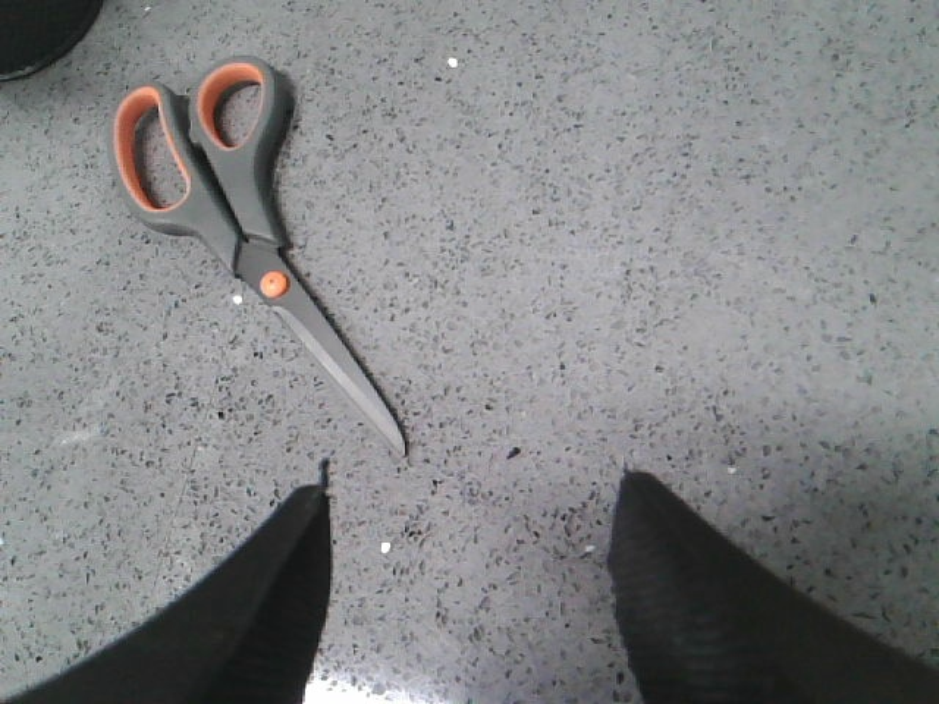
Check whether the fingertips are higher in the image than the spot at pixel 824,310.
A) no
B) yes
A
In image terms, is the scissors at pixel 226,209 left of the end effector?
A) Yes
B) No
A
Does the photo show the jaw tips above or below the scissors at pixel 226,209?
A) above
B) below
B
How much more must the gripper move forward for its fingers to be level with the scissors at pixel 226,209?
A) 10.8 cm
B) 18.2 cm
B
